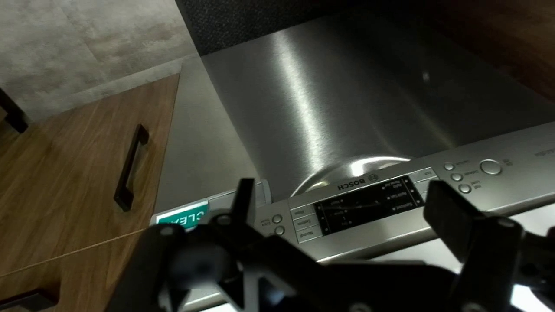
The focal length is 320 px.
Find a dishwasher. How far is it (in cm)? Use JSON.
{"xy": [360, 95], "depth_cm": 56.1}
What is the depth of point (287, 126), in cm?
54.7
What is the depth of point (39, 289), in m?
0.418
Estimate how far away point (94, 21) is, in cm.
88.6
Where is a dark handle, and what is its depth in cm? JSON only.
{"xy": [129, 165], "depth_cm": 57.5}
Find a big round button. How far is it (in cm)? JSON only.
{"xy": [491, 167], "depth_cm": 37.4}
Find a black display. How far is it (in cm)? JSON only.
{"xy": [368, 206], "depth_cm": 37.5}
